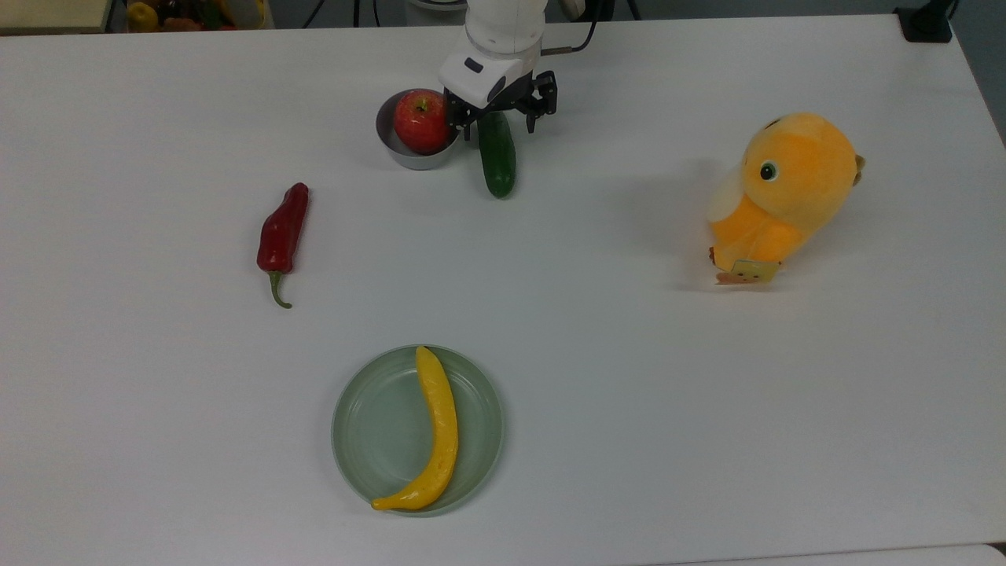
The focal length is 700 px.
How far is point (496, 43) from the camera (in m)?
0.750
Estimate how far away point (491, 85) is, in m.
0.765
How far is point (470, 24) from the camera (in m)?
0.756
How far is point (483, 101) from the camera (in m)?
0.772
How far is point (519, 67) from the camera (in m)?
0.783
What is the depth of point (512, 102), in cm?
88.8
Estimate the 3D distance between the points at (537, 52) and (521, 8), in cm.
9.5
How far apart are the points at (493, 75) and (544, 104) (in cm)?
17.9
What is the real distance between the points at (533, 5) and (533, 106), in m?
0.225
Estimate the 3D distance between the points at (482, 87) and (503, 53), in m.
0.043
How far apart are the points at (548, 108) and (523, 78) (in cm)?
11.0
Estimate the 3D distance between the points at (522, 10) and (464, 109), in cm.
24.1
